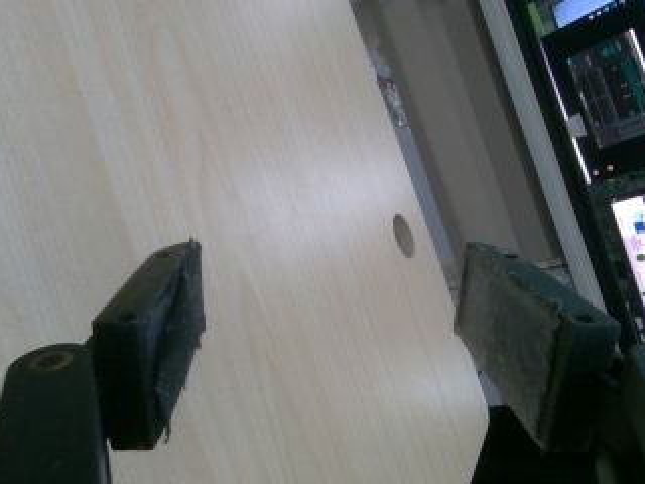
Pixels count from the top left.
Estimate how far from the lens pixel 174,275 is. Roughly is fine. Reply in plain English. Its depth is about 8 cm.
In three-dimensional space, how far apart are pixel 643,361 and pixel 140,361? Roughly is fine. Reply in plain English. Roughly 8 cm in a straight line.
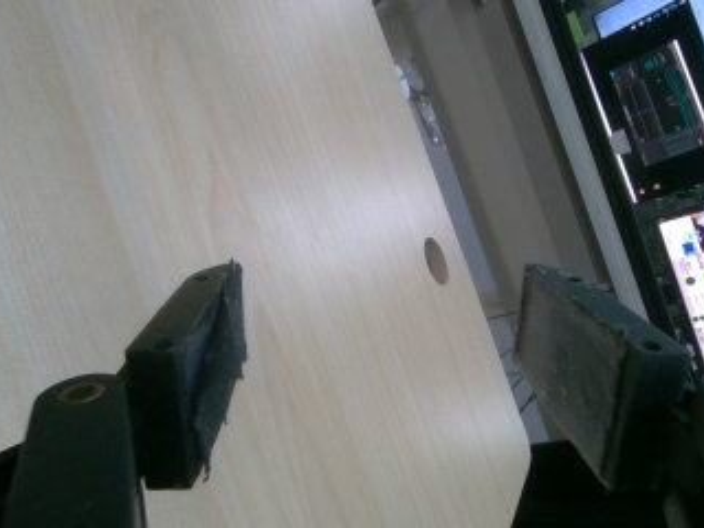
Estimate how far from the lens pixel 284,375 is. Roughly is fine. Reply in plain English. Its depth is about 26 cm.
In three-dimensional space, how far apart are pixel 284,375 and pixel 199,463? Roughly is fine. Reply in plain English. Roughly 19 cm in a straight line.
